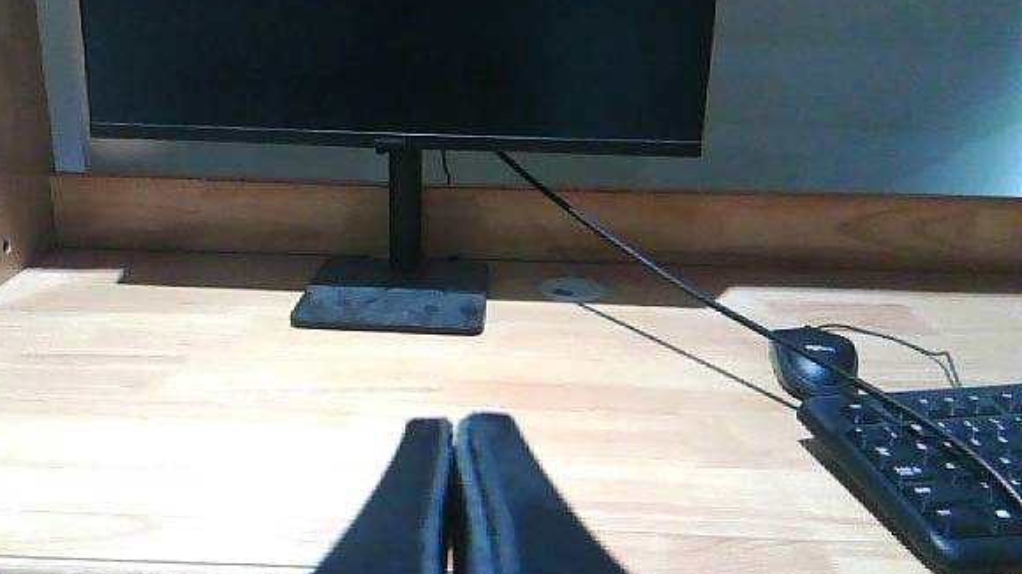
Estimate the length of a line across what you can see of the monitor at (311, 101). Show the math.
True size ≈ 53.2 cm
Edge pixels: (88, 101), (705, 101)
Apparent size = 705 - 88 = 617 px
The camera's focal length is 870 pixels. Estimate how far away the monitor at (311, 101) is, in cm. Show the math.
Depth = focal length * true size / apparent size = 870 * 53.2 / 617 = 75.0 cm
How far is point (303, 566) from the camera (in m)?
0.471
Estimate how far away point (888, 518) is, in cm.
50.9
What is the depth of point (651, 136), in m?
0.749
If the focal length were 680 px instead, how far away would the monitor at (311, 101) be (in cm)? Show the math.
Depth = focal length * true size / apparent size = 680 * 53.2 / 617 = 58.6 cm
